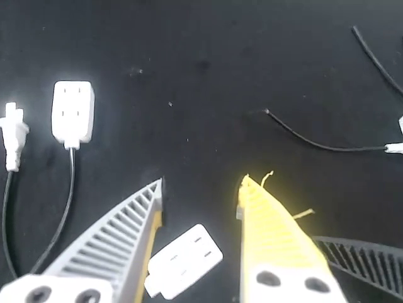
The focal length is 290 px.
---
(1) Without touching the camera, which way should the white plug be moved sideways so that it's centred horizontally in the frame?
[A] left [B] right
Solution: B
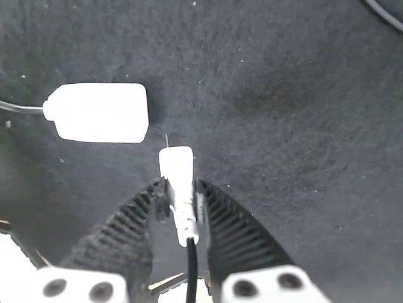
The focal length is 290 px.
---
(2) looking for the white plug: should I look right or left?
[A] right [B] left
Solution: B
